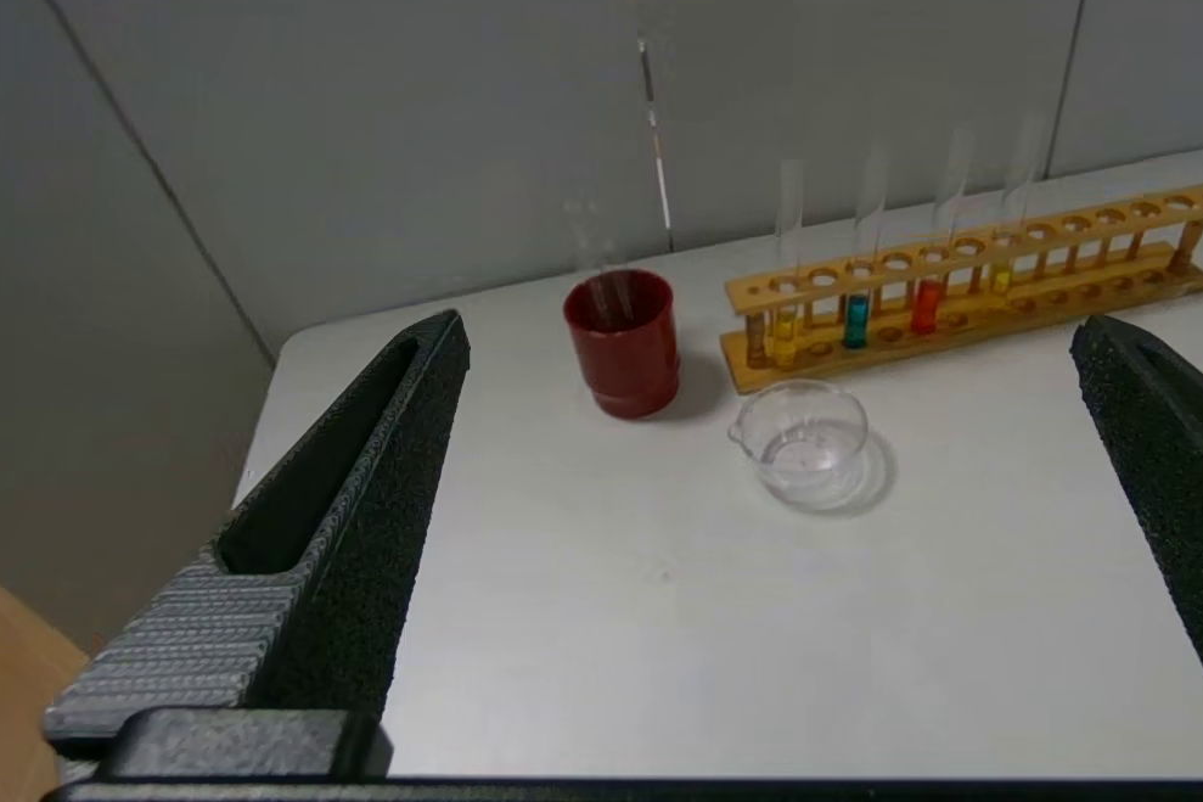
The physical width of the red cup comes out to 3 inches.
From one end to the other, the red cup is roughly 4 inches.
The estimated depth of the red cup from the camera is 24 inches.
